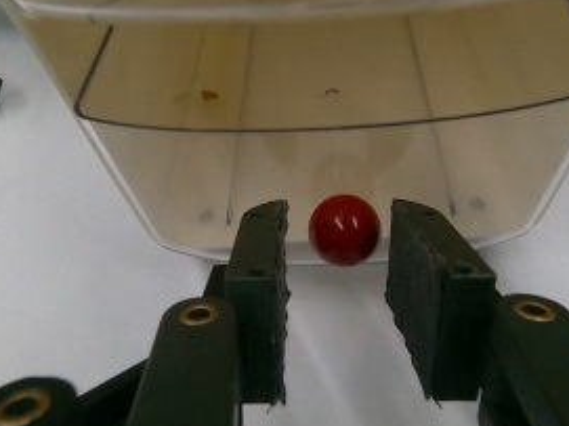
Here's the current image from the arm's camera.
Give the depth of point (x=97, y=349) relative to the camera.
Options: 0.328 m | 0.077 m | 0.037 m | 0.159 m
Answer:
0.159 m
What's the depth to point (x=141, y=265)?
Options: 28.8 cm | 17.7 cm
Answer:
17.7 cm
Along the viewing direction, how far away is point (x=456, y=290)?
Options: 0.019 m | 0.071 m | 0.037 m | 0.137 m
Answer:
0.071 m
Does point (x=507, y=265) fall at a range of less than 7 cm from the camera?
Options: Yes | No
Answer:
No
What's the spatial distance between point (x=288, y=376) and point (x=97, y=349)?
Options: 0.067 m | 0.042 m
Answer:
0.067 m
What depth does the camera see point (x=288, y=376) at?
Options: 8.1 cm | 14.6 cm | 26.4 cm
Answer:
14.6 cm
